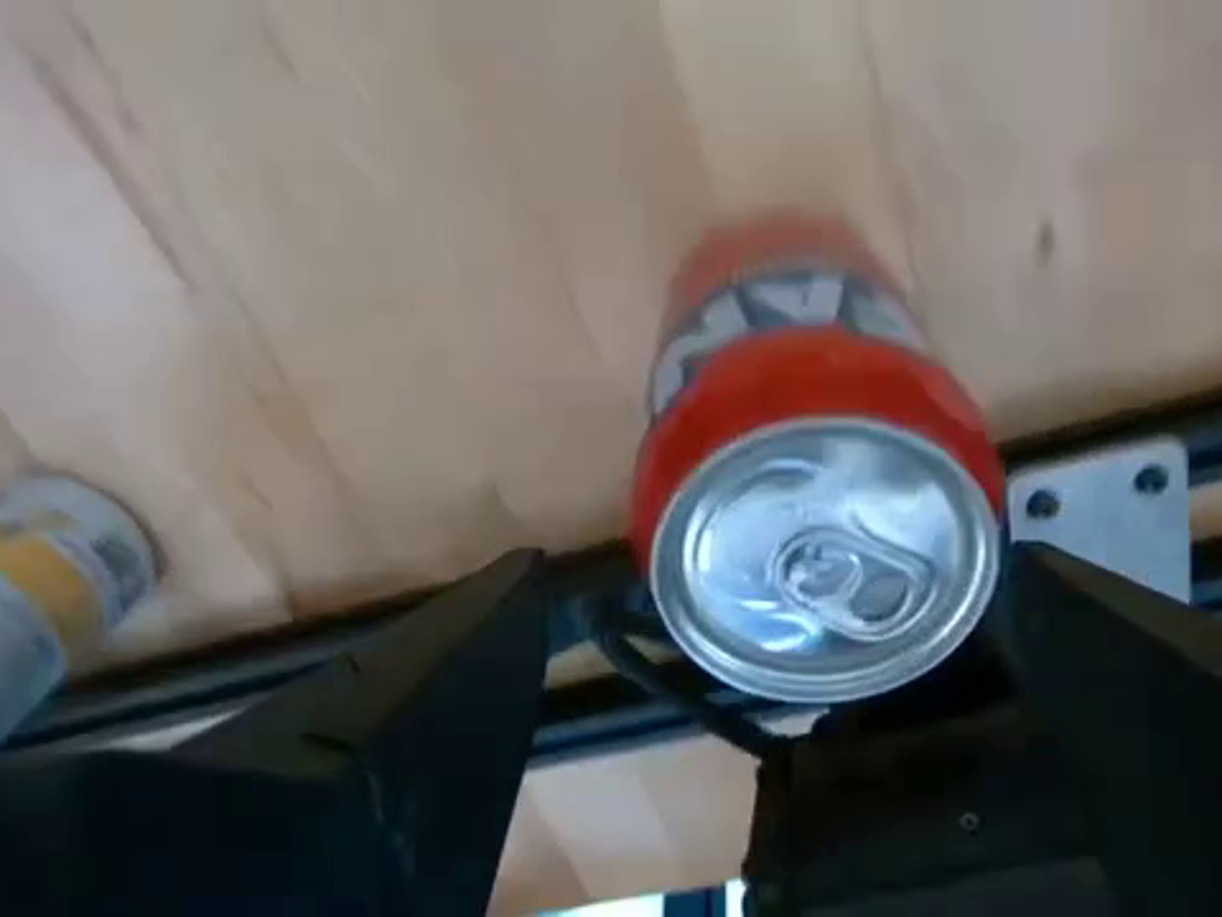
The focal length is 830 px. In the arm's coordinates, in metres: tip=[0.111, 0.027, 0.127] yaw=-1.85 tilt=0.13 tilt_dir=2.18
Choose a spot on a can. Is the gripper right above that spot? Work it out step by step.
Can: at (815, 480)
Spot straight below the gripper: (774, 552)
Offset right in the image ≈ 0.005 m
Offset up in the image ≈ 0.011 m
Image right, in the arm's axes = (cos(yaw), sin(yaw)) = (cos(-1.85), sin(-1.85)) = (-0.276, -0.961)
Image up, in the arm's axes = (-sin(yaw), cos(yaw)) = (0.961, -0.276)
Move = offset right · image right + offset up · image up = 0.005 · (-0.276, -0.961) + 0.011 · (0.961, -0.276) = (0.009, -0.008) m
Goal = tip + move = (0.111, 0.027) + (0.009, -0.008) = (0.120, 0.019) m
Length of the move = √(0.009² + (-0.008)²) = 0.012 m
Lined up (within 0.02 m)? 0.012 < 0.02, so yes
